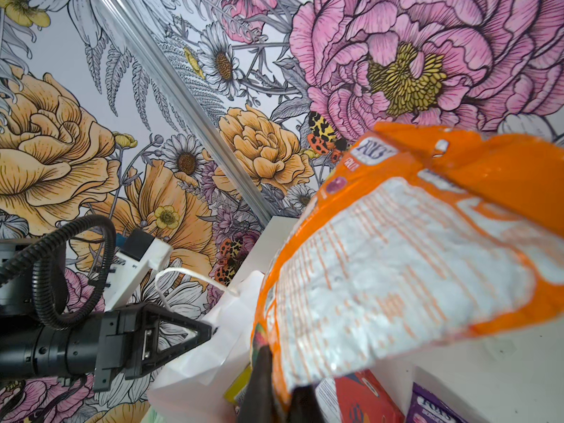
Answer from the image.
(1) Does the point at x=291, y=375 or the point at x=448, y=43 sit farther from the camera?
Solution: the point at x=448, y=43
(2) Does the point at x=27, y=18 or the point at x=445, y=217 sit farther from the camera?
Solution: the point at x=27, y=18
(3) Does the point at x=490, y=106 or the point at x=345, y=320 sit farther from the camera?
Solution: the point at x=490, y=106
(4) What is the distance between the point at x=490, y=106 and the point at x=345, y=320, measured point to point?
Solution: approximately 14.7in
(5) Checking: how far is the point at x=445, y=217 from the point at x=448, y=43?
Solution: approximately 12.6in
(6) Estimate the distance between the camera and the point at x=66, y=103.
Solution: approximately 17.9in
